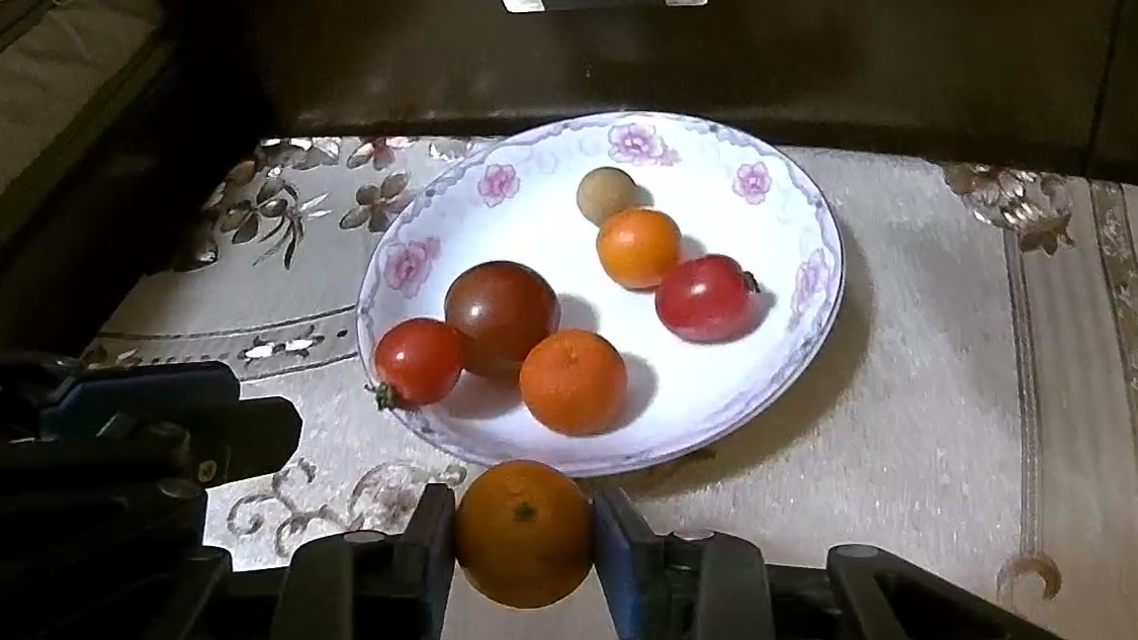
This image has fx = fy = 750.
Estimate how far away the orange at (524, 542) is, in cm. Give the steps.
Real span: about 2.8 cm
Opposite edges: (524, 461), (524, 609)
Apparent span = 609 - 461 = 148 px
Depth = focal length * real span / apparent span = 750 * 2.8 / 148 = 14.2 cm
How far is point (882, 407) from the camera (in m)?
0.23
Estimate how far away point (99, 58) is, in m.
0.37
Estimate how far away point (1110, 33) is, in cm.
22.0
